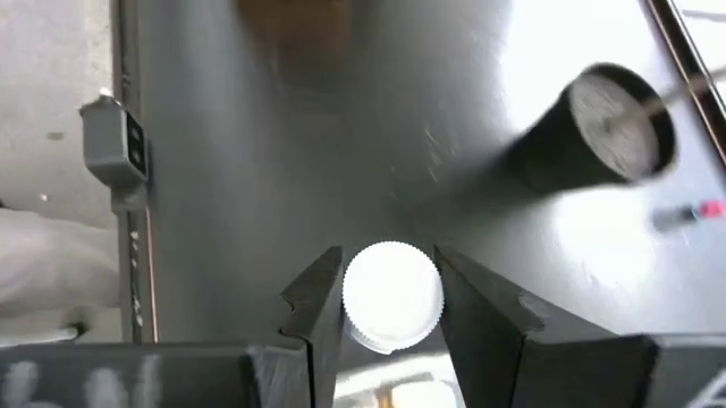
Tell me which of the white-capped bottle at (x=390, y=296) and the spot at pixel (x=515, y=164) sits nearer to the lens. the white-capped bottle at (x=390, y=296)
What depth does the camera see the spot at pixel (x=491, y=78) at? 42.8 centimeters
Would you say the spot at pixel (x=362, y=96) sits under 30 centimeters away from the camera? no
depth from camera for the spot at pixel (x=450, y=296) 8.7 centimeters
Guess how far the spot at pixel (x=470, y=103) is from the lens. 40.7 centimeters
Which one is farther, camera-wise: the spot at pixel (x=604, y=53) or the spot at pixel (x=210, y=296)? the spot at pixel (x=604, y=53)
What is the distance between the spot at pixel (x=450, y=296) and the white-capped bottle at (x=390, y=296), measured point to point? 1.4 centimeters
